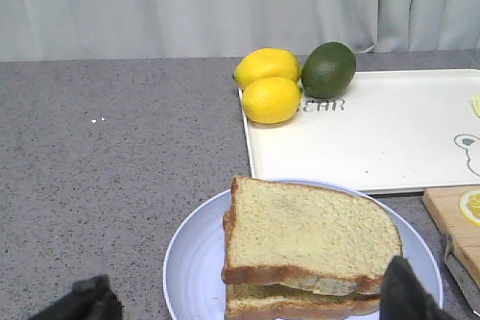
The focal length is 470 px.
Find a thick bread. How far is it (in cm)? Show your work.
Location: (316, 239)
Endpoints: (225, 229), (401, 248)
Span in pixels = sqrt((401 - 225)^2 + (248 - 229)^2) = 177 px
Real span ≈ 14.2 cm
Distance = focal length * real span / span in pixels = 470 * 14.2 / 177 = 37.7 cm
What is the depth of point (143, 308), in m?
0.388
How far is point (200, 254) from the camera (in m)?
0.416
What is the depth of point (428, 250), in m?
0.401
